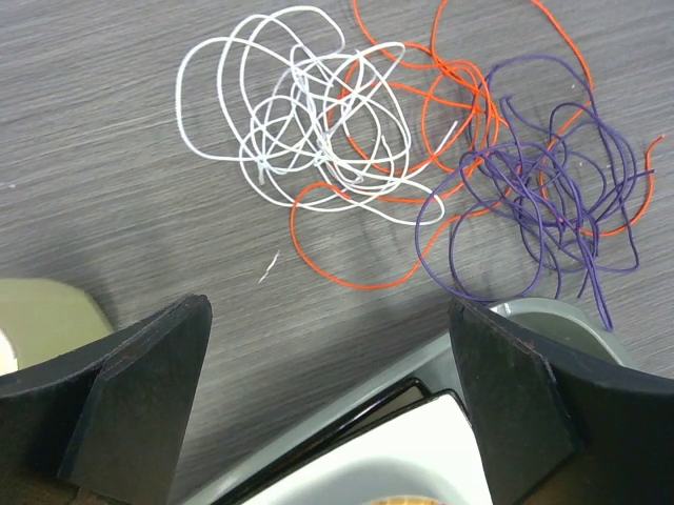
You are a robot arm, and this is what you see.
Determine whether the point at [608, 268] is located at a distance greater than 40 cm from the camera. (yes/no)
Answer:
no
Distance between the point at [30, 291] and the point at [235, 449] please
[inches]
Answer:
Around 6.2 in.
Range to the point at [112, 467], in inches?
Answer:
Around 3.3 in.
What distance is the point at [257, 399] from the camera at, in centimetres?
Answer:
I'd say 27.6 cm.
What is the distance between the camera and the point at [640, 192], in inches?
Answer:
The camera is 11.9 in from the point at [640, 192].
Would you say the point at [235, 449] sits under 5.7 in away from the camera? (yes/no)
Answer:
no
